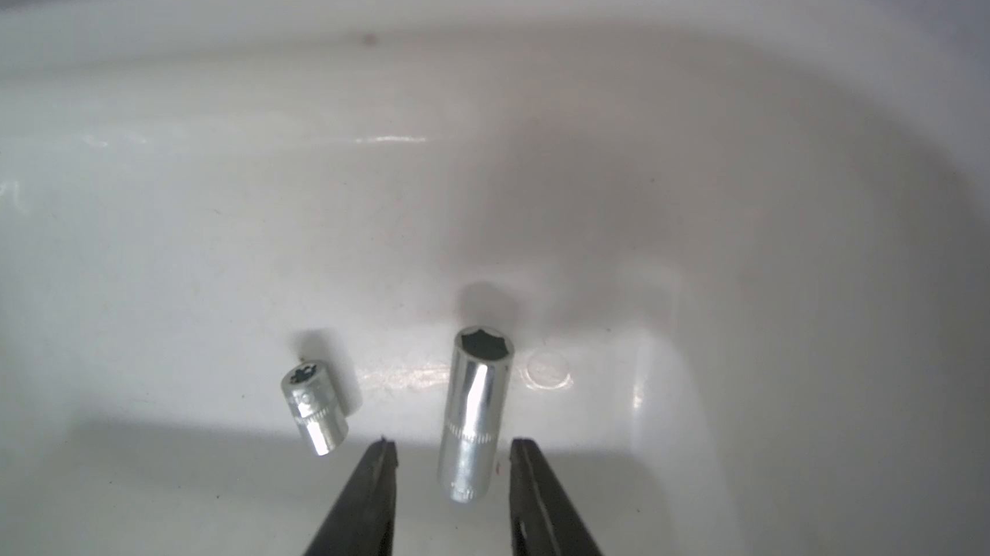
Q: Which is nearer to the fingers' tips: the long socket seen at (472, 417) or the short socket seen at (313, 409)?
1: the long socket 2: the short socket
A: 1
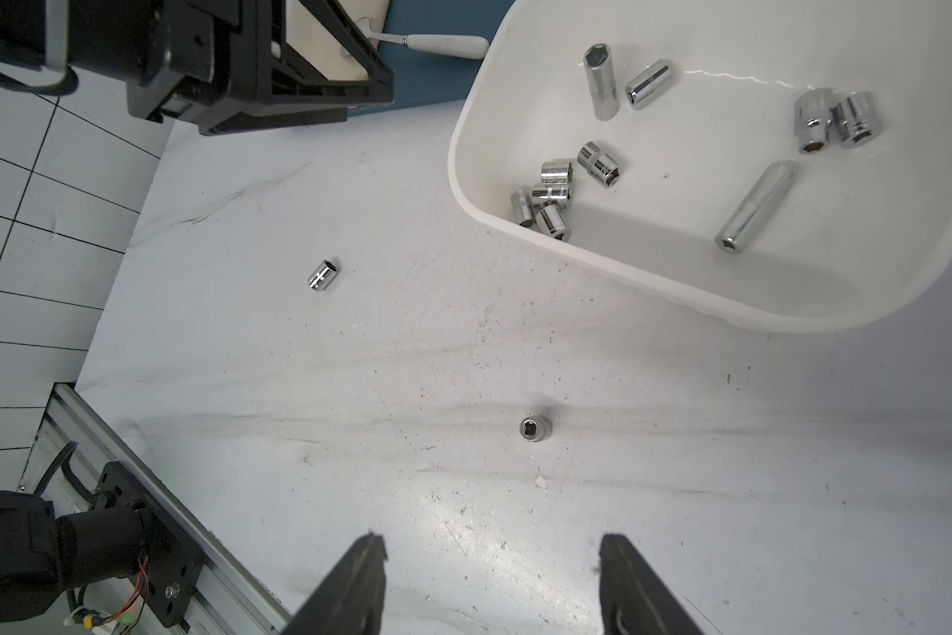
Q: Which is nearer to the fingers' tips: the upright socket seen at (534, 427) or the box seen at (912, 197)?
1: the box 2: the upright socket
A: 2
